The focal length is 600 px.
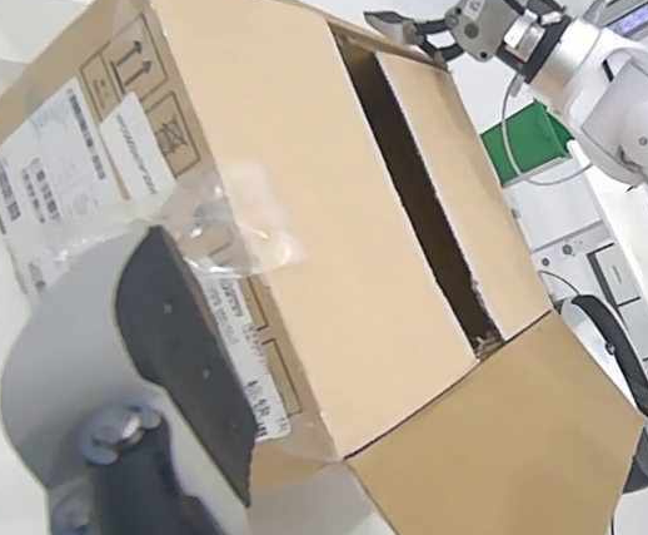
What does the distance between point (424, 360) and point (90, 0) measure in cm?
35.2

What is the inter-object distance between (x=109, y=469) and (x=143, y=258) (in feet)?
0.12

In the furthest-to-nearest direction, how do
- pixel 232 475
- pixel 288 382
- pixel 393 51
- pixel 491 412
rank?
1. pixel 393 51
2. pixel 491 412
3. pixel 288 382
4. pixel 232 475

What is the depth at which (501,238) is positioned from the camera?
0.45 meters

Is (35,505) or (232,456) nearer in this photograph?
(232,456)

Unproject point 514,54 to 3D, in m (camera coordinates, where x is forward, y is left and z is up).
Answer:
(0.440, -0.145, 0.166)

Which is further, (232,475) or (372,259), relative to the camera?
(372,259)

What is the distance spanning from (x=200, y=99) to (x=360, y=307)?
4.58 inches

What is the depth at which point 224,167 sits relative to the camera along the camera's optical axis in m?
0.27

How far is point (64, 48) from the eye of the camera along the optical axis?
1.011ft

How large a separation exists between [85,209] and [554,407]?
28.8 cm

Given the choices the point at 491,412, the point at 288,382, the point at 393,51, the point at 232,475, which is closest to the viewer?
the point at 232,475

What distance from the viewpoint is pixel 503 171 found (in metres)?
2.20

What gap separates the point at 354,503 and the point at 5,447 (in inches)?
9.33

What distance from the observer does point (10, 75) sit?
0.40 meters

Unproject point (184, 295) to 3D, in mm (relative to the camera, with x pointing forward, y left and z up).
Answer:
(115, 24, -5)

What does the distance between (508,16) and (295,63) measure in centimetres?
20.3

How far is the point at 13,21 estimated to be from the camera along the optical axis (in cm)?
41.3

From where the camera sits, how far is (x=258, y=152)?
283mm

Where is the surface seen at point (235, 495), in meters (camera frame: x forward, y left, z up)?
(0.099, 0.013, -0.035)

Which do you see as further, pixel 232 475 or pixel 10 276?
pixel 10 276

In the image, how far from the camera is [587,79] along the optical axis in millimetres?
422

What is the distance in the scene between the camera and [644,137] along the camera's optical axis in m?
0.40
